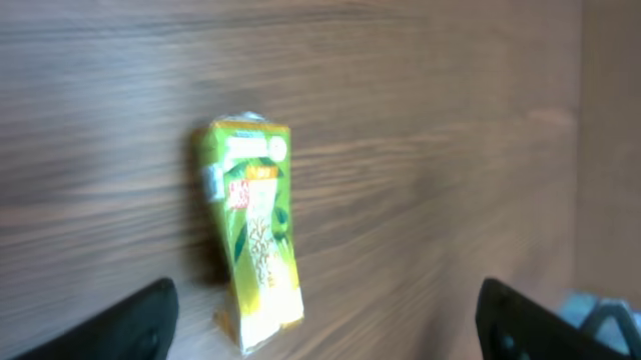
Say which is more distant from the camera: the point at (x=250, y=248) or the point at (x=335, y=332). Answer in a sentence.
Between the point at (x=250, y=248) and the point at (x=335, y=332), the greater distance from the camera belongs to the point at (x=335, y=332).
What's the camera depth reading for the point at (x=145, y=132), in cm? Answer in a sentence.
The z-distance from the camera to the point at (x=145, y=132) is 19.8 cm.
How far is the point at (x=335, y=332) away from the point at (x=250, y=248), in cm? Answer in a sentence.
The estimated distance from the point at (x=250, y=248) to the point at (x=335, y=332) is 15.9 cm.
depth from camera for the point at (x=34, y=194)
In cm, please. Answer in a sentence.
Looking through the camera, the point at (x=34, y=194) is about 16.9 cm away.
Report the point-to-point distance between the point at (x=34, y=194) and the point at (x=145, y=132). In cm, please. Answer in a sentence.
The distance separating the point at (x=34, y=194) and the point at (x=145, y=132) is roughly 6.4 cm.
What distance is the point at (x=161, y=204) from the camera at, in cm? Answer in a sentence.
From where the picture was taken, the point at (x=161, y=204) is about 20.7 cm away.
